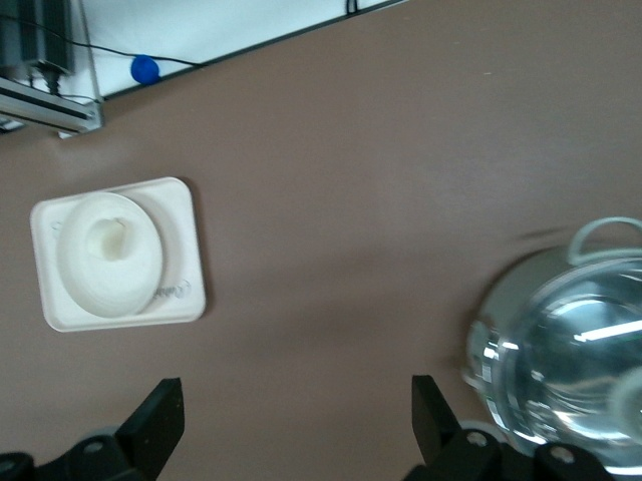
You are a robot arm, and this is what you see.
Prompt: Is the spot at (226, 258) farther from the camera than the spot at (570, 284), or is it the other way around?
Response: the spot at (226, 258)

Prompt: Which is nearer in depth, the spot at (315, 451) or the spot at (619, 43)?
Response: the spot at (619, 43)

Prompt: Report the depth value at the tray @ (186, 251). No need to be exact.
Response: 0.59m

